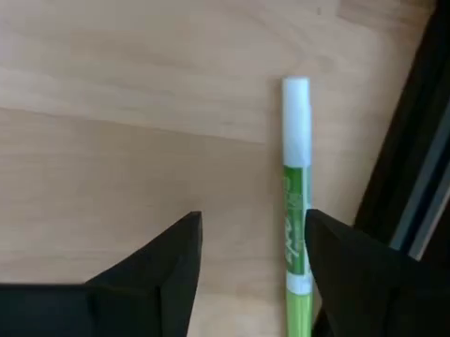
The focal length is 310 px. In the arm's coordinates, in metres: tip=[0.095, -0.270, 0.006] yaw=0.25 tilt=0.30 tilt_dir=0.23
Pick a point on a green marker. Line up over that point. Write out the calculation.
Green marker: pixel (295, 188)
Going straight down, the gripper lands at: (234, 200)
Offset right in the picture: about 0.023 m
Offset up in the picture: about 0.005 m
Picture right, in the arm's axes = (cos(yaw), sin(yaw)) = (cos(0.25), sin(0.25)) = (0.969, 0.247)
Picture up, in the arm's axes = (-sin(yaw), cos(yaw)) = (-0.247, 0.969)
Move = offset right * picture right + offset up * picture up = 0.023 * (0.969, 0.247) + 0.005 * (-0.247, 0.969) = (0.021, 0.011) m
New position = tip + move = (0.095, -0.270) + (0.021, 0.011) = (0.116, -0.259) m
Length of the move = sqrt(0.021^2 + 0.011^2) = 0.024 m
Lined up already (within 0.02 m)? 0.024 >= 0.02, so no
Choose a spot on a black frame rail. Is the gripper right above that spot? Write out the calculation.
Black frame rail: pixel (445, 151)
Going straight down, the gripper lands at: (234, 200)
Offset right in the picture: about 0.086 m
Offset up in the picture: about 0.019 m
Picture right, in the arm's axes = (cos(yaw), sin(yaw)) = (cos(0.25), sin(0.25)) = (0.969, 0.247)
Picture up, in the arm's axes = (-sin(yaw), cos(yaw)) = (-0.247, 0.969)
Move = offset right * picture right + offset up * picture up = 0.086 * (0.969, 0.247) + 0.019 * (-0.247, 0.969) = (0.079, 0.040) m
New position = tip + move = (0.095, -0.270) + (0.079, 0.040) = (0.174, -0.230) m
Length of the move = sqrt(0.079^2 + 0.040^2) = 0.089 m
Lined up (within 0.02 m)? 0.089 >= 0.02, so no
